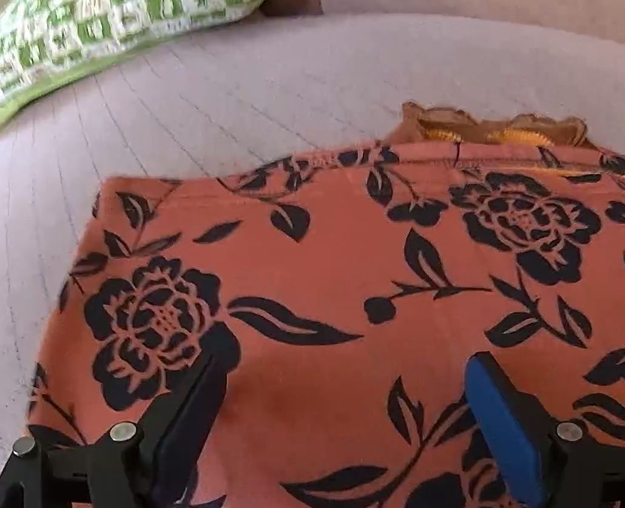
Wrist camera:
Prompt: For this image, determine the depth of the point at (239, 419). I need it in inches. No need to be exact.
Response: It's about 5 in away.

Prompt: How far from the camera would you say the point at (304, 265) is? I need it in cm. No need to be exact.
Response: Depth: 16 cm.

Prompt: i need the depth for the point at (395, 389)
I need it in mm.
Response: 119 mm.

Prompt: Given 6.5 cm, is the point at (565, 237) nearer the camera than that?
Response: No

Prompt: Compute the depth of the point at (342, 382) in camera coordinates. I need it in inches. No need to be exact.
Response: About 5 in from the camera.

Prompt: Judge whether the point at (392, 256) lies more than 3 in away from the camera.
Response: Yes

